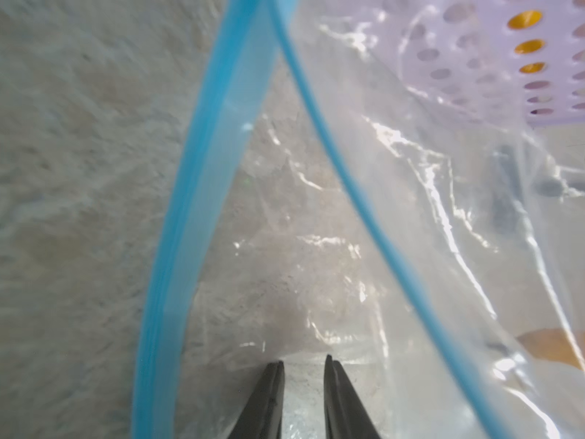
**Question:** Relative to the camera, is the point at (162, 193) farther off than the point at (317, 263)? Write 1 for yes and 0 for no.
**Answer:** 0

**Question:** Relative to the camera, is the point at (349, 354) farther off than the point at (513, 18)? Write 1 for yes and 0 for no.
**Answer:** 1

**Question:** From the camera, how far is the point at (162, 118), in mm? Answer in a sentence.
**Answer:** The point at (162, 118) sits about 64 mm away.

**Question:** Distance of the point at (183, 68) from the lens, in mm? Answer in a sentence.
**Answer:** It's roughly 66 mm from the lens.

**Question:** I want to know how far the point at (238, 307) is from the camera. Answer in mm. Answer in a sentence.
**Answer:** I'd say 78 mm.

